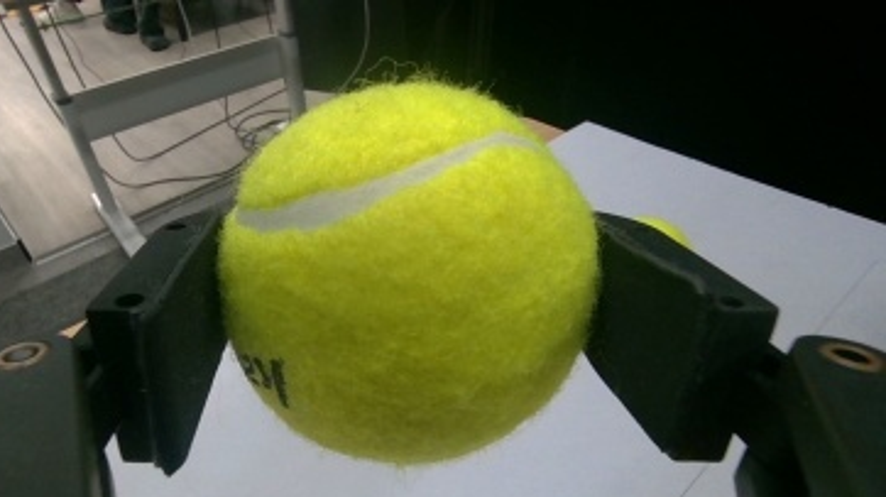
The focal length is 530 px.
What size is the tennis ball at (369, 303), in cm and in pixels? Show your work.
Actual span: about 6.8 cm
Edge pixels: (260, 393), (552, 154)
Span in the image = sqrt((552 - 260)^2 + (393 - 154)^2) = 377 px
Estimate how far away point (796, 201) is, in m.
0.490
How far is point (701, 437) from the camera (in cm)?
8.2
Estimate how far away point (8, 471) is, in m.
0.055
